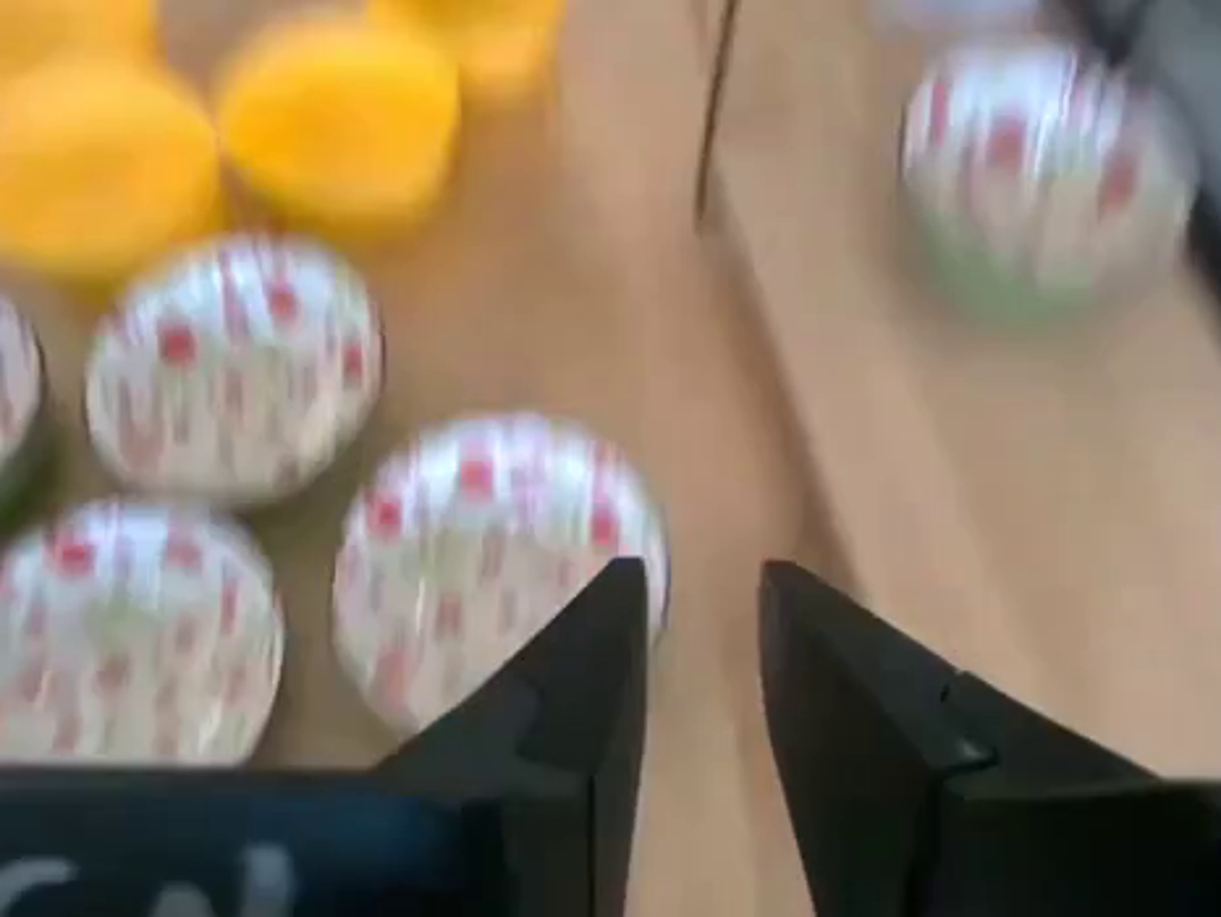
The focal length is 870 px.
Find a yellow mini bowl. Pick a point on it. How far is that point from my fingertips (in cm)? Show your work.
Where the fingertips would meet: pixel (708, 615), depth ≈ 10.9 cm
Yellow mini bowl: pixel (341, 90), depth ≈ 45.7 cm
Forward = object depth - fingertip depth = 45.7 - 10.9 = 34.8 cm
Right of the fingertips ≈ -16.1 cm
Down from the fingertips ≈ -22.0 cm
Total distance = sqrt(forward^2 + right^2 + down^2) = sqrt(34.8^2 + (-16.1)^2 + (-22.0)^2) = 44.2 cm
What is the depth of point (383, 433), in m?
0.398
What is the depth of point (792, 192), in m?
0.416
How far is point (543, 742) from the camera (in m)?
0.062
